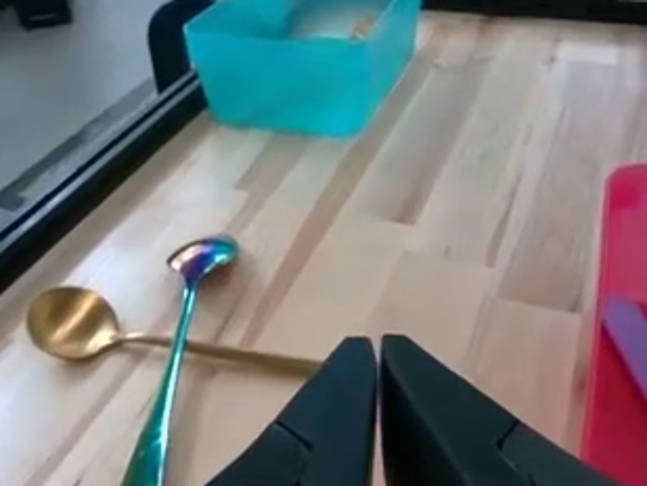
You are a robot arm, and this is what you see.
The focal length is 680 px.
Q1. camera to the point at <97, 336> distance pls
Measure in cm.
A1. Approximately 31.1 cm

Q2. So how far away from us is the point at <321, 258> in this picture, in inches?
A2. Approximately 14.0 in

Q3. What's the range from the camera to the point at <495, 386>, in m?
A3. Approximately 0.279 m

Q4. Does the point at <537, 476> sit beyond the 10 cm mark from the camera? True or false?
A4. False

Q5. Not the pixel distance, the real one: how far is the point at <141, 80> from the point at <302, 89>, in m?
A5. Approximately 2.547 m

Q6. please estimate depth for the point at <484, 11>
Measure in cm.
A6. Approximately 62.1 cm

